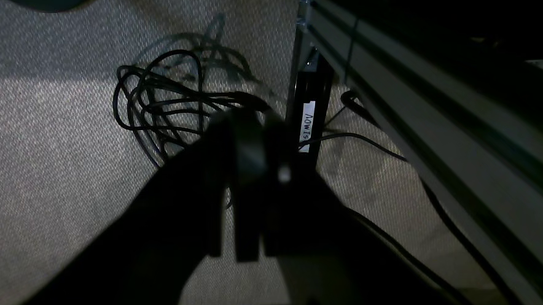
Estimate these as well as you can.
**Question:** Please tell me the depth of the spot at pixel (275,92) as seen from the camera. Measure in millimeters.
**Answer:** 488

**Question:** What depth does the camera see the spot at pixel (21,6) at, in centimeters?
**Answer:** 41.0

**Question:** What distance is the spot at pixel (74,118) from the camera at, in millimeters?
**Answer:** 489

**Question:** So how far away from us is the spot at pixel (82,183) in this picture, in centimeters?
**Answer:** 54.6

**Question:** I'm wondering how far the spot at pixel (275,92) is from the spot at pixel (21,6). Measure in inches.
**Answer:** 13.9

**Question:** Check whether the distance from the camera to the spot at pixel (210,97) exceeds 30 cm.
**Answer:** Yes.

